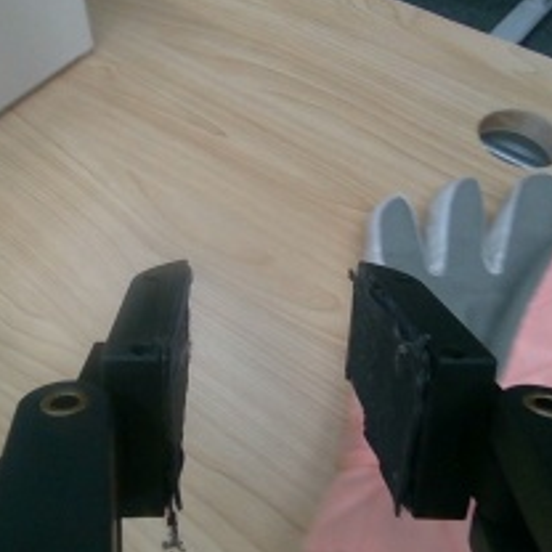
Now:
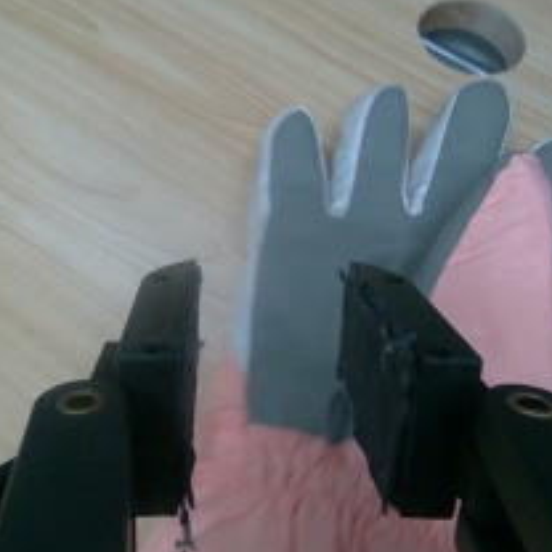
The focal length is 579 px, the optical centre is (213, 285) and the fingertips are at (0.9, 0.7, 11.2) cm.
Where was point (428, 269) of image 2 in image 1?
[513, 312]
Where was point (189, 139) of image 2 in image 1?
[307, 219]
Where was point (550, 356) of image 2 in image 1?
out of view
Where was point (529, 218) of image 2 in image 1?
out of view
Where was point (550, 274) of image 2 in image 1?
out of view
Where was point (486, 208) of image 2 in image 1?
out of view
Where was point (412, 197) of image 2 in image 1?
[492, 261]
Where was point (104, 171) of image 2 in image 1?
[243, 242]
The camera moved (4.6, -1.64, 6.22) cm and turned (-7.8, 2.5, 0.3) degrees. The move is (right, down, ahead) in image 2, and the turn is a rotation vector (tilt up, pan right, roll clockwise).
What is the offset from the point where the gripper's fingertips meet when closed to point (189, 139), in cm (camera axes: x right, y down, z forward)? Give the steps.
Match in image 1: (307, 219)
Lens distortion: small
Corrected for the turn = (307, 219) rotated by (7.8, -2.5, -0.3) degrees = (283, 138)
Disparity in x = 283 - 189 = 94 px
Pixels from centre = 283 - 213 = 70 px
Depth = (focal length * move right - pixels from centre * move ahead) / disparity = (579 * 4.6 - 70 * 6.22) / 94 = (2663.4 - 435.4) / 94 = 2228 / 94 = 23.7 cm
Right of the camera = (x - centre x) * depth / focal length = (189 - 213) * 23.7 / 579 = -1.0 cm
Down from the camera = (y - centre y) * depth / focal length = (139 - 285) * 23.7 / 579 = -6.0 cm
From the fingertips = (right, down, depth) - fingertips = (-1.0, -6.0, 23.7) - (0.9, 0.7, 11.2) = (-1.9, -6.7, 12.5) cm
Between the fingers? no
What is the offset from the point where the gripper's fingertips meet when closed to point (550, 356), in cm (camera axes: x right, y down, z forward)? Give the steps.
Match in image 1: out of view, so can't triangulate
Depth by eye ≈ 15.2 cm
Right of the camera = (x - centre x) * depth / focal length = (550 - 213) * 15.2 / 579 = 8.8 cm
Down from the camera = (y - centre y) * depth / focal length = (356 - 285) * 15.2 / 579 = 1.9 cm
From the fingertips = (right, down, depth) - fingertips = (8.8, 1.9, 15.2) - (0.9, 0.7, 11.2) = (7.9, 1.2, 4.0) cm
Between the fingers? no
